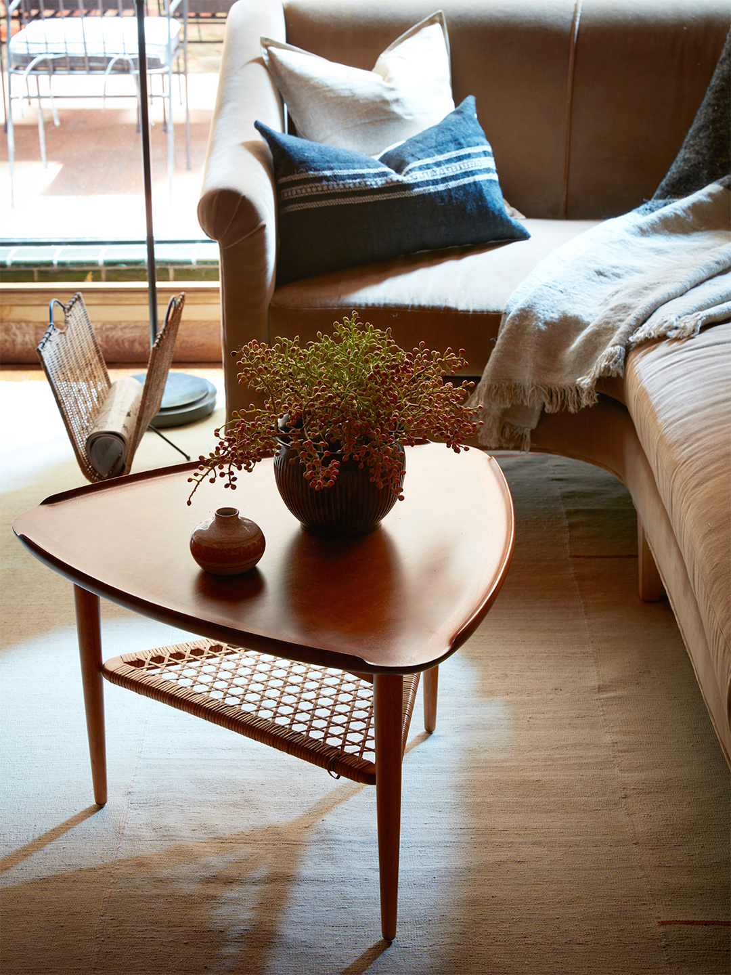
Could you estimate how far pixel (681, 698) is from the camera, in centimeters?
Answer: I'd say 236.6 centimeters.
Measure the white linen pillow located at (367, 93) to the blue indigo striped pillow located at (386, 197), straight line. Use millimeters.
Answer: Around 314 millimeters.
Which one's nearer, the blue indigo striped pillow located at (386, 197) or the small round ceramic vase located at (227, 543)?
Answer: Pretty sure it's the small round ceramic vase.
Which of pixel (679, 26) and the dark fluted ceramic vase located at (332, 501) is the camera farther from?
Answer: Pixel (679, 26).
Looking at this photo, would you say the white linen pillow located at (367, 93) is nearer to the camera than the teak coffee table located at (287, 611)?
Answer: no
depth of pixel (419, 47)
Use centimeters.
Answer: Around 315.9 centimeters.
